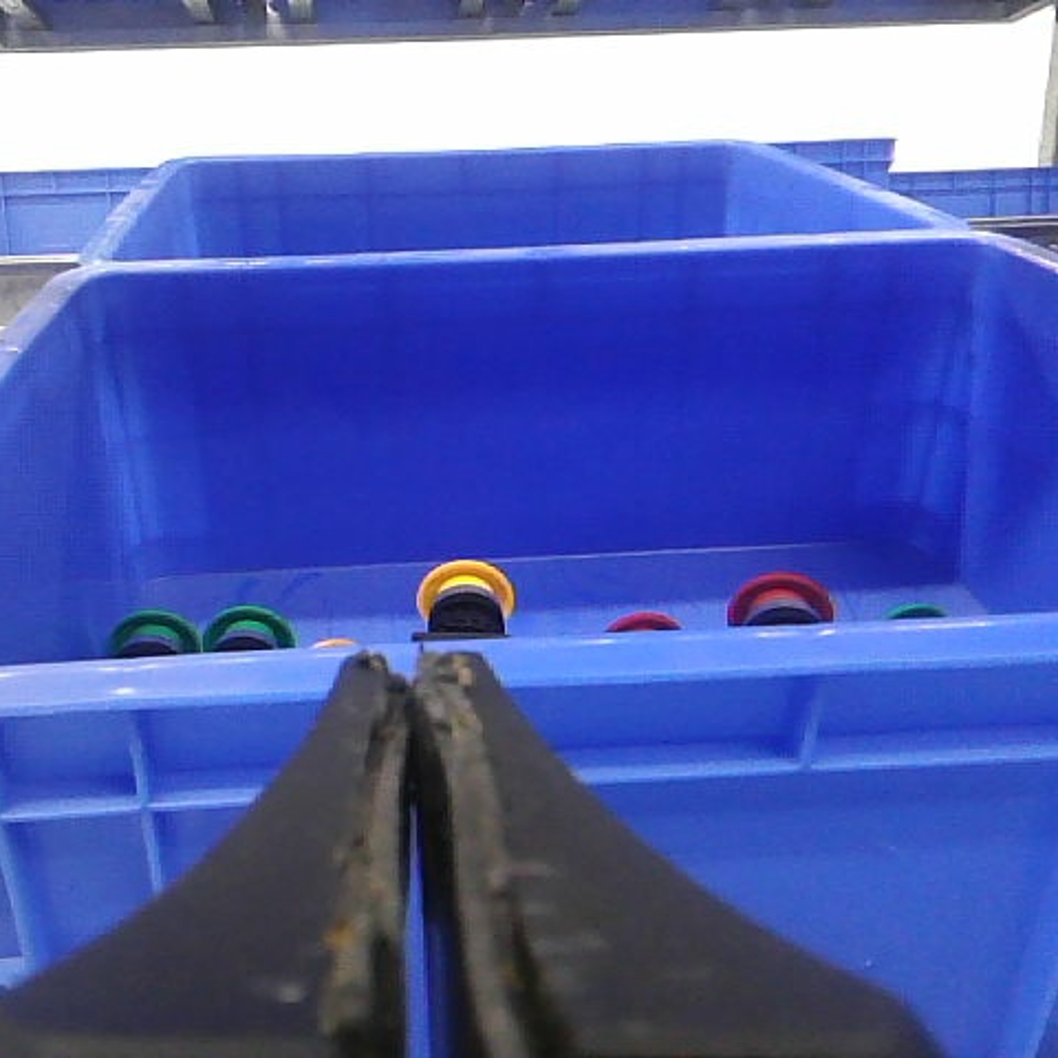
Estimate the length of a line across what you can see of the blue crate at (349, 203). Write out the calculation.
Real size ≈ 43.3 cm
Edges: (114, 211), (869, 186)
Size in pixels = √((869 - 114)² + (211 - 186)²) = 755 px
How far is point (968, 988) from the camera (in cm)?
26.0
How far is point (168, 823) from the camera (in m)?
0.221
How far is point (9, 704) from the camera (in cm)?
20.0
